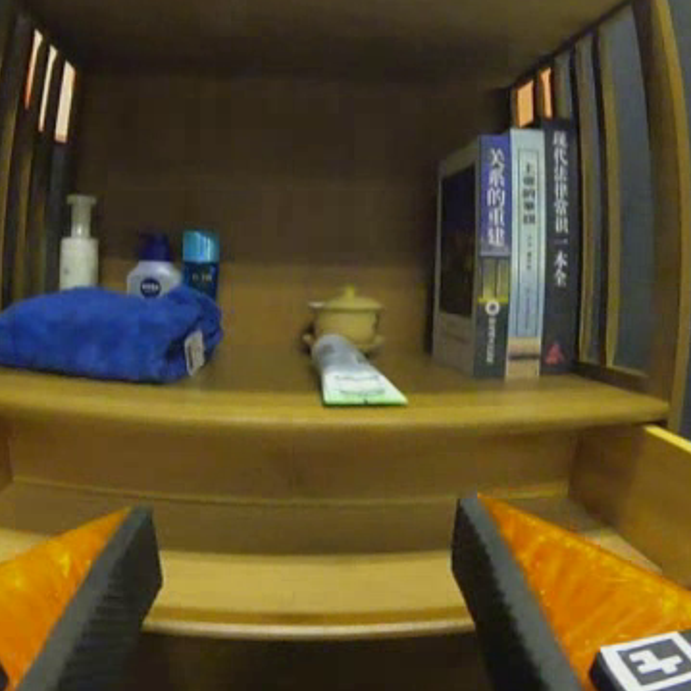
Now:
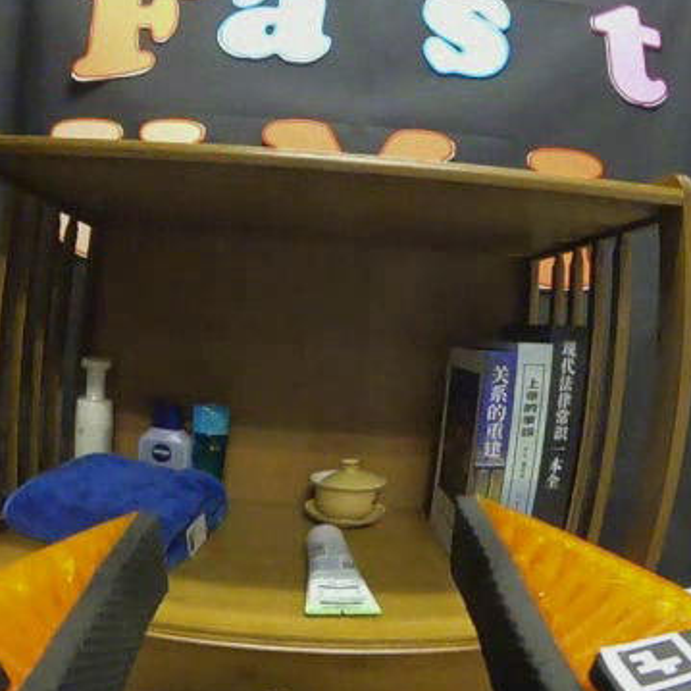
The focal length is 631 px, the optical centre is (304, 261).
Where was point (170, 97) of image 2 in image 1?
out of view
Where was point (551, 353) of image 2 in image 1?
[543, 139]
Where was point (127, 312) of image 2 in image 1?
[112, 155]
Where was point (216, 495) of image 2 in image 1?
[212, 318]
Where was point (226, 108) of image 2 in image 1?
out of view
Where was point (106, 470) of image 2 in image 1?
[94, 300]
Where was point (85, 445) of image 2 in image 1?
[71, 280]
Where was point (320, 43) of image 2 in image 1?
out of view
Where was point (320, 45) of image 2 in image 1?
out of view
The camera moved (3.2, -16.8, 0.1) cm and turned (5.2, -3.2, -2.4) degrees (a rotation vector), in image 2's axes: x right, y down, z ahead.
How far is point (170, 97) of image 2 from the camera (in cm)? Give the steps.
In image 1: out of view, so can't triangulate
Depth by eye ~ 130.1 cm
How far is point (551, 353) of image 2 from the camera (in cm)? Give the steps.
In image 1: (543, 139)
Lens distortion: too large to triangulate
Depth by eye ~ 55.8 cm
